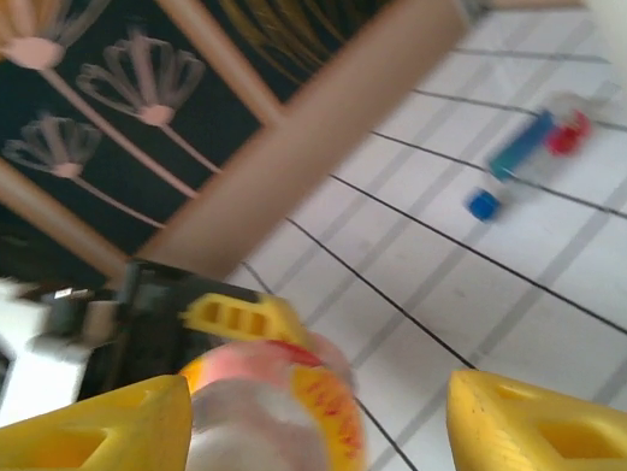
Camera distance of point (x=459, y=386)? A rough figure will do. 3 inches
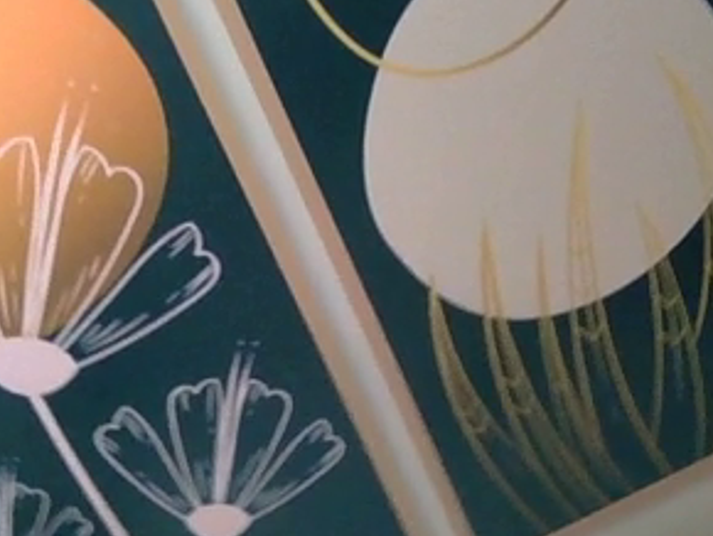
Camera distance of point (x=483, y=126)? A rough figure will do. 24 inches
